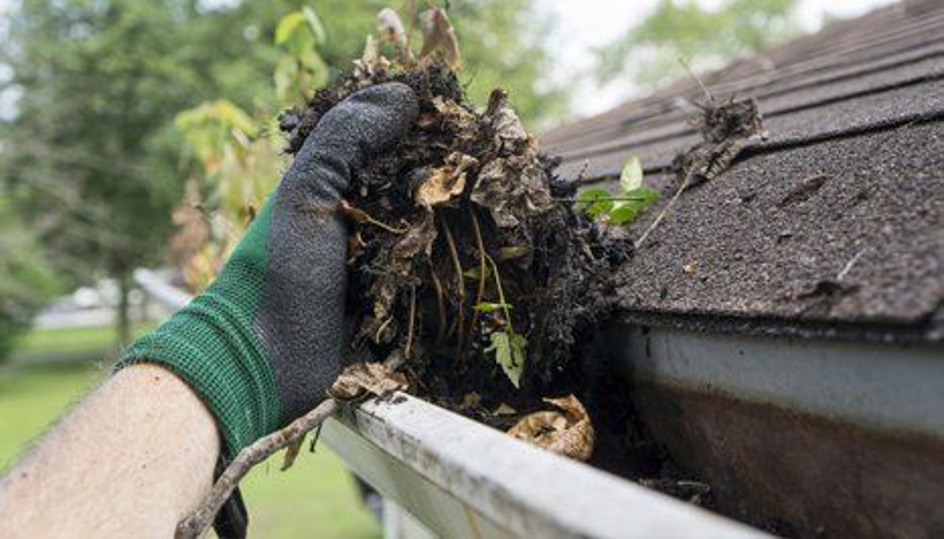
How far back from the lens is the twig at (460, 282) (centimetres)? 66.6 cm
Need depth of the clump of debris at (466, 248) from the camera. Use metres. 0.677 m
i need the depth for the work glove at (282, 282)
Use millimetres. 671 mm
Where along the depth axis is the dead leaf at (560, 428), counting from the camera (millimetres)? 637 mm
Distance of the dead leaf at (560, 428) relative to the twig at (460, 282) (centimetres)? 8.8 cm
